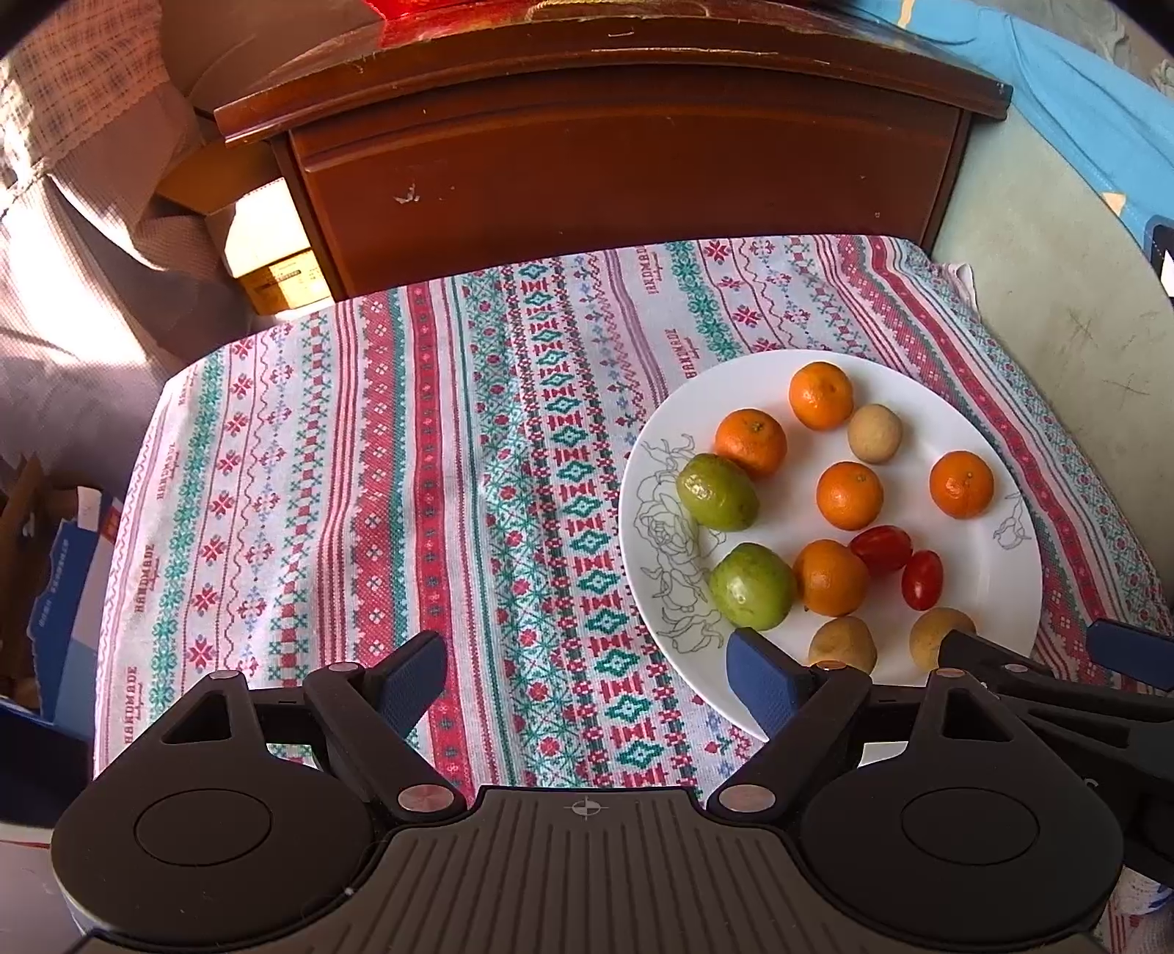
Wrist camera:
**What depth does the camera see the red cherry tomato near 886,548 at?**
The camera is 201 mm from the red cherry tomato near 886,548.

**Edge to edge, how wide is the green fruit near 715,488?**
Probably around 36 mm.

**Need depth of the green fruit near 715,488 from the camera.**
About 210 mm from the camera.

